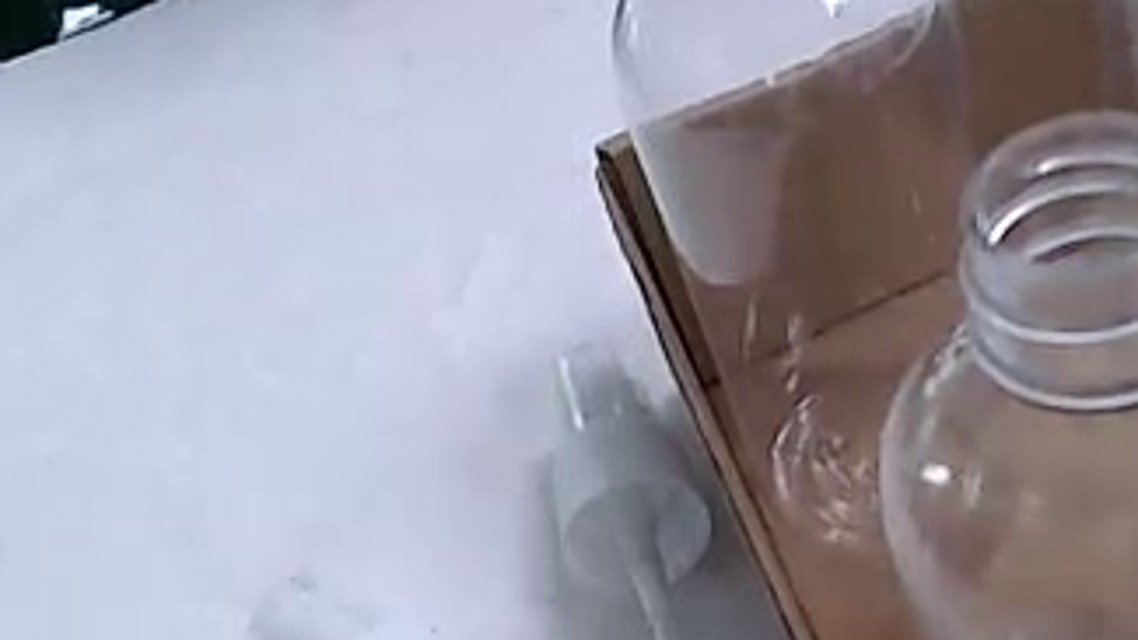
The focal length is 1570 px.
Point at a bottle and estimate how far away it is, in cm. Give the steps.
Position in the image: (789, 71)
Edges: (656, 198), (962, 98)
Apparent size = sqrt((962 - 656)^2 + (198 - 98)^2) = 322 px
True size ≈ 4.1 cm
Depth = focal length * true size / apparent size = 1570 * 4.1 / 322 = 20.0 cm
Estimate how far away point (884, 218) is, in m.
0.210
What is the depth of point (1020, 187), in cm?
12.2
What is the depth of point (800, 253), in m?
0.212
